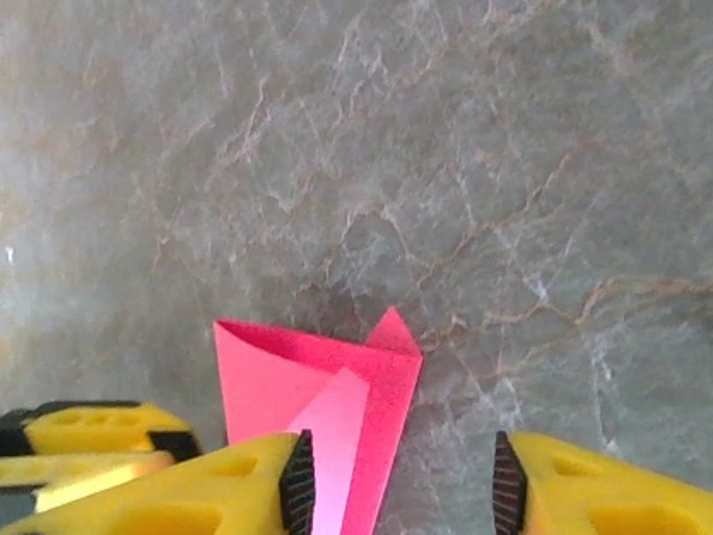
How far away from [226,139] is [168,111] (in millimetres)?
52

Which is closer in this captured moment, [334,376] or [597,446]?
[597,446]

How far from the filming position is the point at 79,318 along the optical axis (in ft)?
1.30

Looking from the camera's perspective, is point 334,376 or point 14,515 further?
point 14,515

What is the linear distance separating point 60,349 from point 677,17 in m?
0.42

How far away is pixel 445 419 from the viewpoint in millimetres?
159

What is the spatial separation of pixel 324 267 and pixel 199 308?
89 mm

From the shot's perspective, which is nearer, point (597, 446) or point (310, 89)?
point (597, 446)

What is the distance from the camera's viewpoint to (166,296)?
287mm

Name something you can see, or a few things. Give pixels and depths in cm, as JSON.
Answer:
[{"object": "plane", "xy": [298, 375], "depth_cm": 18.0}]

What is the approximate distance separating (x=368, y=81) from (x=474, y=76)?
0.04 m

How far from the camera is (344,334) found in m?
0.19

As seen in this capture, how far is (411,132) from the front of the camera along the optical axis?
15.6cm

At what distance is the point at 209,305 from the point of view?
25.5 centimetres

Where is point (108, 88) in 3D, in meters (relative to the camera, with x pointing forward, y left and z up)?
(0.321, 0.118, 0.086)

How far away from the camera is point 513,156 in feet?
0.43

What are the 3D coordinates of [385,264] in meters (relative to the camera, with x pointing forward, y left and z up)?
(0.170, -0.008, 0.001)

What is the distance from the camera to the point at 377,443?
17.2cm
